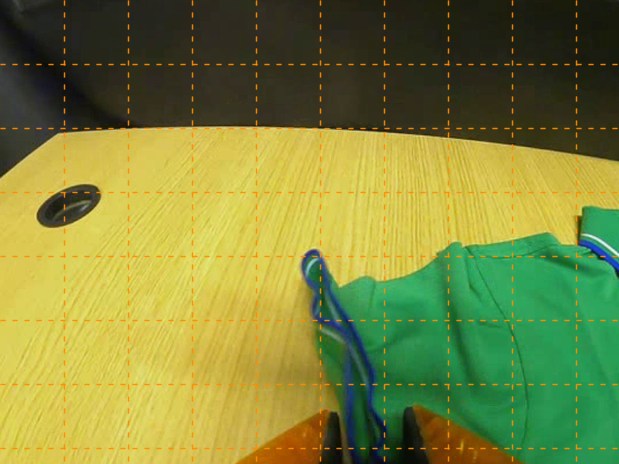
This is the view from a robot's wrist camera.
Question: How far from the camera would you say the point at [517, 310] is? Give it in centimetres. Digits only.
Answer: 14.7

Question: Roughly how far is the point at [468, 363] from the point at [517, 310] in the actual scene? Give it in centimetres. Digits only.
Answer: 4.2

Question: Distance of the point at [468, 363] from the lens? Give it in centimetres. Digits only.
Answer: 12.9

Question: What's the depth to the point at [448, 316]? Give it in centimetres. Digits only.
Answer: 14.5

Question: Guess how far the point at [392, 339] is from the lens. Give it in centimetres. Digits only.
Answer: 14.3

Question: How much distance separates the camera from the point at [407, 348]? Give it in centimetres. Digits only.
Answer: 13.9

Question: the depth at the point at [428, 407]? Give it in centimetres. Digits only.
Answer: 12.0

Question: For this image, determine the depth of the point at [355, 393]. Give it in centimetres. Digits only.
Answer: 12.7

